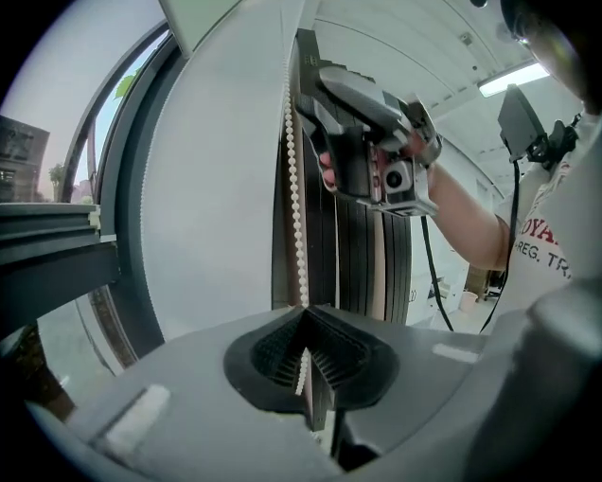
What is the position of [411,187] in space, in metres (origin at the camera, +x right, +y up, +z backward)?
(0.117, 0.056, -0.124)

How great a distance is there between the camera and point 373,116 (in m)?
0.098

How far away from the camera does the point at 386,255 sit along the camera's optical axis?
435 mm

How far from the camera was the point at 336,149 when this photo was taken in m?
0.144

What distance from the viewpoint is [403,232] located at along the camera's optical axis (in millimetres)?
437

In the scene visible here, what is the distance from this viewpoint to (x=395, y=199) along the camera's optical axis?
145 millimetres

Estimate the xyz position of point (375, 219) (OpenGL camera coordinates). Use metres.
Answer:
(0.232, 0.068, -0.414)

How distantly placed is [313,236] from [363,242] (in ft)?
0.714

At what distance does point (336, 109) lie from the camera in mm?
349

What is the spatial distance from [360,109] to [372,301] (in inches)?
20.94

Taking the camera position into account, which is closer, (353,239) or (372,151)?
(372,151)

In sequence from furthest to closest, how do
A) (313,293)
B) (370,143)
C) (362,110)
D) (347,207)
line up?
(347,207) > (313,293) > (370,143) > (362,110)

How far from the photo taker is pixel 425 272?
1062 mm

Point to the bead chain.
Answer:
[305,354]

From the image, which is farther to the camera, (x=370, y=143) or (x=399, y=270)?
(x=399, y=270)

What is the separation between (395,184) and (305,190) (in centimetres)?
16.7

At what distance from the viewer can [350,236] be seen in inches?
15.94

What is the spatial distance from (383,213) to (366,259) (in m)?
0.159
